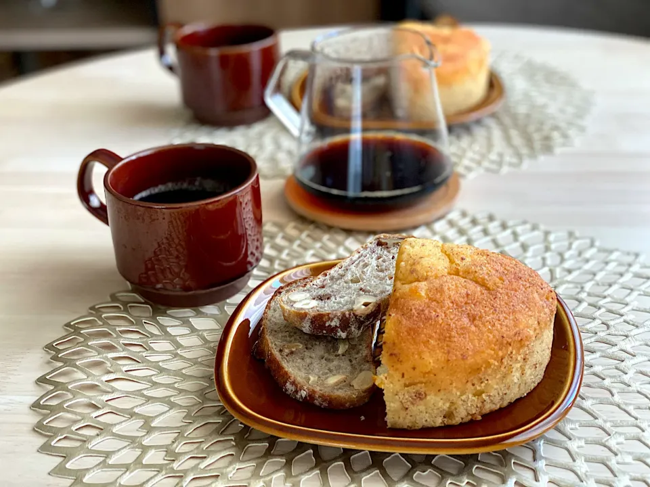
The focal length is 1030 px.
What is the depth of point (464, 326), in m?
0.508
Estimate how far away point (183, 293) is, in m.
0.598
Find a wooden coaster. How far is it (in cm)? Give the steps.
Position in the image: (372, 217)
Edge pixels: (292, 209), (451, 209)
Span in pixels = 451 - 292 = 159 px
Real span ~ 10.6 cm
Depth = focal length * real span / span in pixels = 1030 * 10.6 / 159 = 68.7 cm
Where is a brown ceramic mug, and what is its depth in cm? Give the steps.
Position in the image: (180, 219)
Edge pixels: (84, 159), (254, 265)
Span in pixels = sqrt((254 - 84)**2 + (265 - 159)**2) = 200 px
Real span ~ 11.7 cm
Depth = focal length * real span / span in pixels = 1030 * 11.7 / 200 = 60.3 cm
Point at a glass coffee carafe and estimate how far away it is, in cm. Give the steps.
Position in the image: (366, 117)
Edge pixels: (335, 32), (399, 203)
Span in pixels = sqrt((399 - 335)**2 + (203 - 32)**2) = 183 px
Real span ~ 12.6 cm
Depth = focal length * real span / span in pixels = 1030 * 12.6 / 183 = 70.9 cm
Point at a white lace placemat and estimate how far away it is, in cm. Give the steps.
Position in the image: (471, 147)
Edge pixels: (173, 140), (590, 109)
Span in pixels = sqrt((590 - 173)**2 + (140 - 109)**2) = 418 px
Real span ~ 33.3 cm
Depth = focal length * real span / span in pixels = 1030 * 33.3 / 418 = 82.1 cm
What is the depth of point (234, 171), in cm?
63.9
